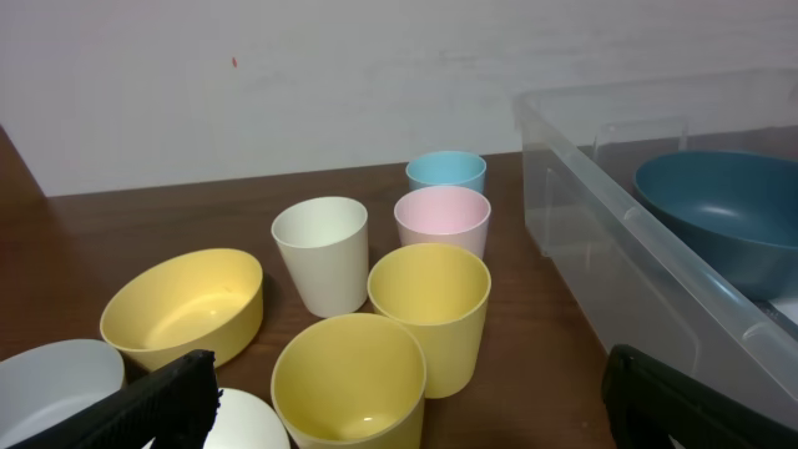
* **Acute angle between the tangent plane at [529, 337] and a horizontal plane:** 0 degrees
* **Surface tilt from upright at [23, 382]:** 15 degrees
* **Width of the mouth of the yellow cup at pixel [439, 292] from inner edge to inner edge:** 0.071 m
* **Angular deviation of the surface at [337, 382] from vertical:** 8 degrees
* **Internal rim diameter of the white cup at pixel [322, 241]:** 0.072 m
